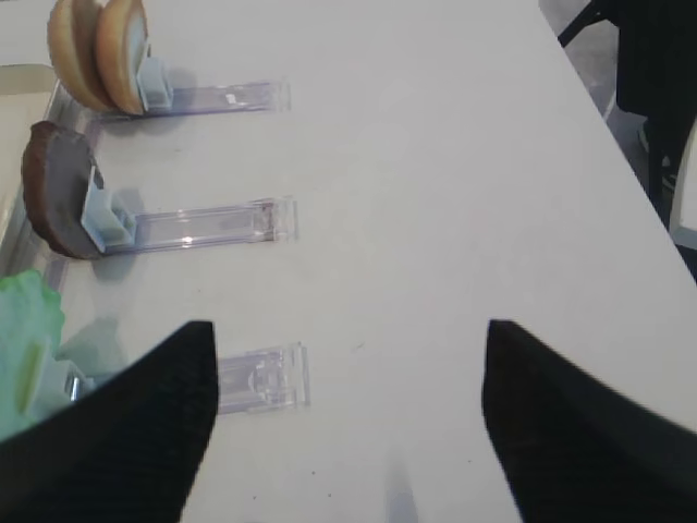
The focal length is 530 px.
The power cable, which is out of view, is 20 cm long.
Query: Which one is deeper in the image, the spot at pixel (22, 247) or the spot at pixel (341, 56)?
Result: spot at pixel (341, 56)
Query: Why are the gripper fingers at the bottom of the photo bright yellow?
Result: They aren't yellow; the gripper fingers are black.
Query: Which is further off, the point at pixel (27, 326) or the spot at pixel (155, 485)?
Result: point at pixel (27, 326)
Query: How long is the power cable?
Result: The power cable is 20 cm long.
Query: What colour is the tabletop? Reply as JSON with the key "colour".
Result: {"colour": "white"}
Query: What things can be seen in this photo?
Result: A white table holds a toy bun, a dark brown disc and a green ruffled piece, each with a clear plastic strip, with two black gripper fingers in front and a dark object beyond the table.
